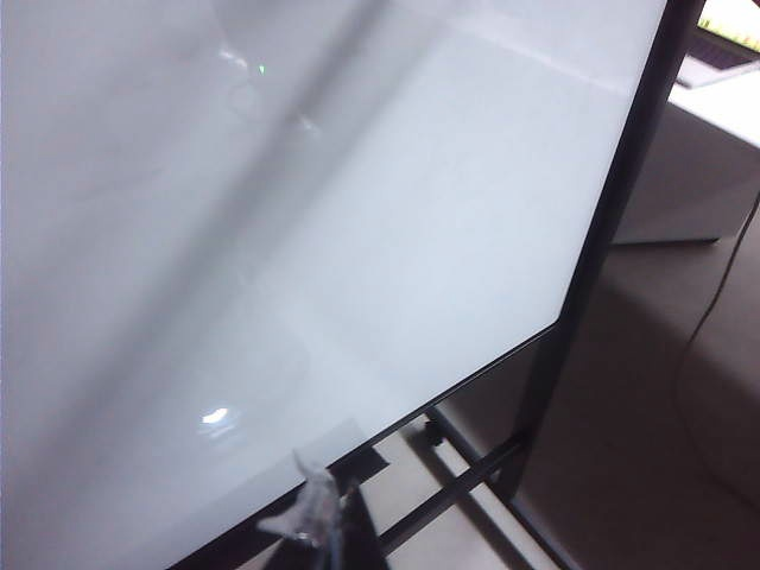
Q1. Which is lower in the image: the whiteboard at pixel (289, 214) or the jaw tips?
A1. In the image, the jaw tips appear lower than the whiteboard at pixel (289, 214).

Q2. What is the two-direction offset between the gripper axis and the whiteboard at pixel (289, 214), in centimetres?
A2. It's 5.8 cm left and 4.8 cm down in the gripper's frame.

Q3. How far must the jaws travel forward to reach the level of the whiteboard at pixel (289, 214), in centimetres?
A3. 26.1 cm along the approach axis.

